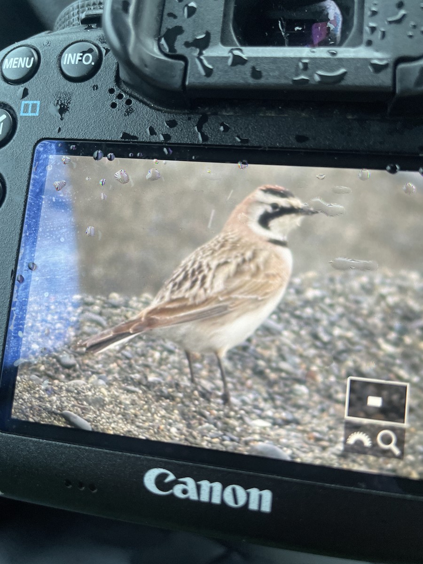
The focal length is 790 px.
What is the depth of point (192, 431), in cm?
13.3
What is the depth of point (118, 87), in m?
0.142
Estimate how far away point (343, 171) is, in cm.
13.3
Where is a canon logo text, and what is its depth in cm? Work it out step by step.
Location: (207, 490)
Opposite edges: (144, 479), (271, 503)
Apparent span = sqrt((271 - 144)**2 + (503 - 479)**2) = 129 px
True span ~ 2.2 cm
Depth = focal length * true span / apparent span = 790 * 2.2 / 129 = 13.5 cm
